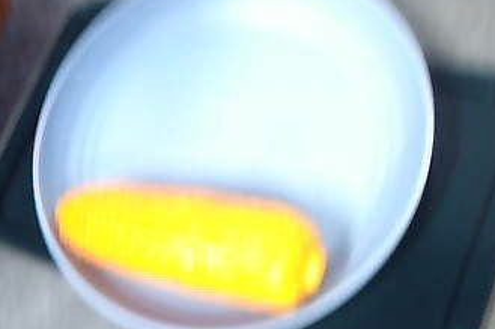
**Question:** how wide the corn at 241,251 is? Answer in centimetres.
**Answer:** 4.9 centimetres

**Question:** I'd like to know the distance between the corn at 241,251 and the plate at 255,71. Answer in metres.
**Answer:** 0.120 metres

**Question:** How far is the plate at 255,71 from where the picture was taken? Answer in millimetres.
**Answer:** 370 millimetres

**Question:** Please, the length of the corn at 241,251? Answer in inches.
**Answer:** 5.5 inches

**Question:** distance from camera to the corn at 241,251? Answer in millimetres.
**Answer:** 296 millimetres

